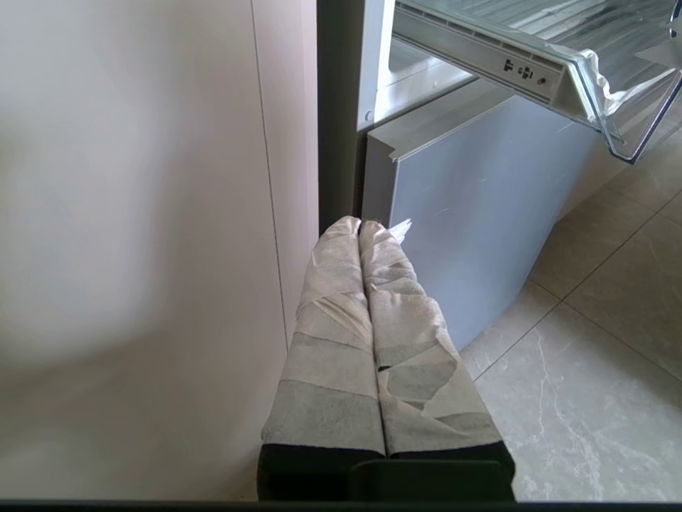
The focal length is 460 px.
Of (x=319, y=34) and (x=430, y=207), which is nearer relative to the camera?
(x=319, y=34)

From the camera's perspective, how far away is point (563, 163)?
0.86m

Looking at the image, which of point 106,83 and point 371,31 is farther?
point 371,31

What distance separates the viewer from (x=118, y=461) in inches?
23.51

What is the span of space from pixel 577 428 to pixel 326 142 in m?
0.98

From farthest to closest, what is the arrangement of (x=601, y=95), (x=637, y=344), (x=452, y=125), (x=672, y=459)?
(x=637, y=344), (x=672, y=459), (x=452, y=125), (x=601, y=95)

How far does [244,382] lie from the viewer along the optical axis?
70.4cm

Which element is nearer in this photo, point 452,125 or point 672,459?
point 452,125

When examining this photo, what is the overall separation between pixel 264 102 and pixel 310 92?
0.06 metres

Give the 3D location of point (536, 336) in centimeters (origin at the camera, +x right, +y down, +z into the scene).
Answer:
(53.9, 22.2, 129.6)

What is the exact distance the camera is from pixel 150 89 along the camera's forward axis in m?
0.34

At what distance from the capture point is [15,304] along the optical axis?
362 millimetres

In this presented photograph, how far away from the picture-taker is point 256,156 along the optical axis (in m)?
0.45

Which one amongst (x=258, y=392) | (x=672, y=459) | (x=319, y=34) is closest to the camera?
(x=319, y=34)

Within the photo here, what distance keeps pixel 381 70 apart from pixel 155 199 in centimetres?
26.3

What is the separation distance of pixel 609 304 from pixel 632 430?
38.7 centimetres

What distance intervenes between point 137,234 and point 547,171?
2.291 feet

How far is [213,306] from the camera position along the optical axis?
54.2 cm

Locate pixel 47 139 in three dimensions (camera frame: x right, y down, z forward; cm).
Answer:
(-20.2, -8.0, 30.7)

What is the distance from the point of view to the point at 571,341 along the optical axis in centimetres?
128.7

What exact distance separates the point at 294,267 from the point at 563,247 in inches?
47.81

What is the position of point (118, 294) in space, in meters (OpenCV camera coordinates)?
(-0.213, 0.037, 0.431)

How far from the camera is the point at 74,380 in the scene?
1.497 feet
